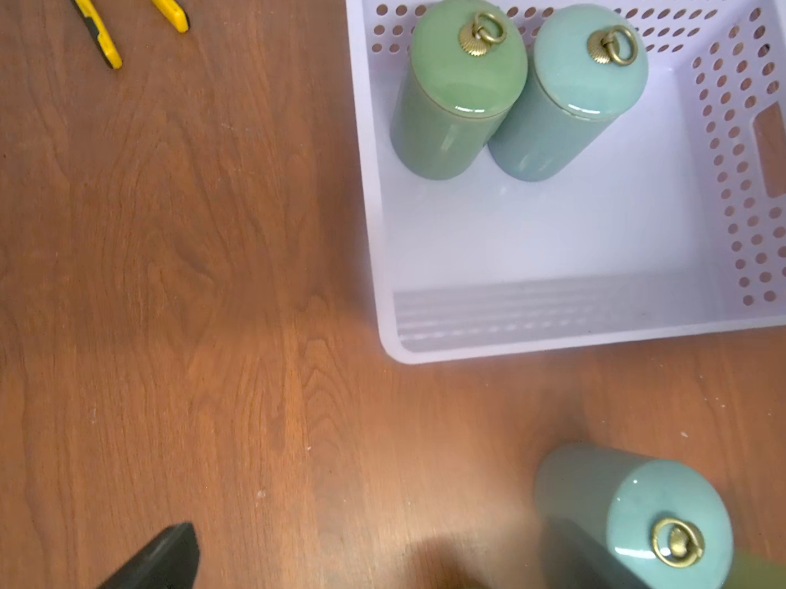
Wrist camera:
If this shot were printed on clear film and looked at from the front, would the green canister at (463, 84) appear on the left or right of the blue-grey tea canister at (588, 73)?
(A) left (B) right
A
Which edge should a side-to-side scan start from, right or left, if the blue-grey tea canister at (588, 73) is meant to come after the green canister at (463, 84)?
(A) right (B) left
B
